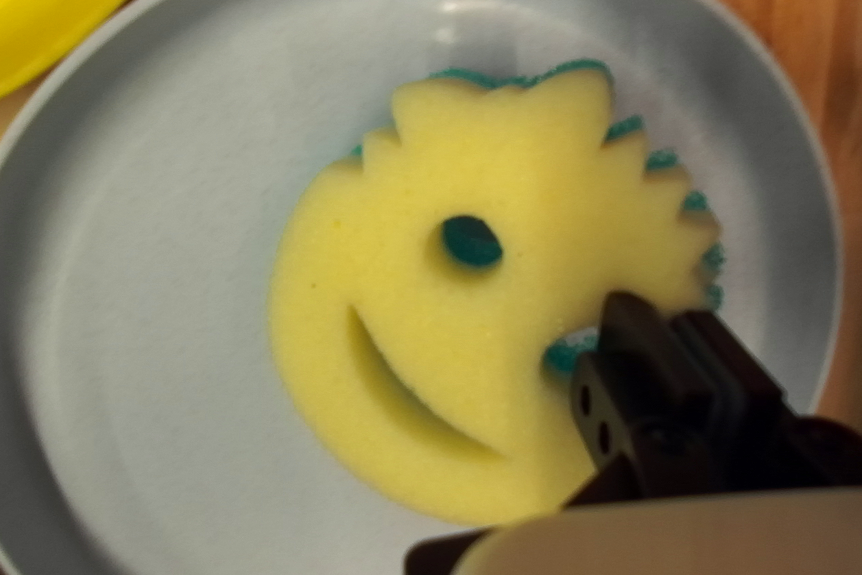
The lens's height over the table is 19.3 cm.
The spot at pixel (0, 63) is 1.7 cm above the table.
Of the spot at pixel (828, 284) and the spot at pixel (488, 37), the spot at pixel (828, 284) is higher.
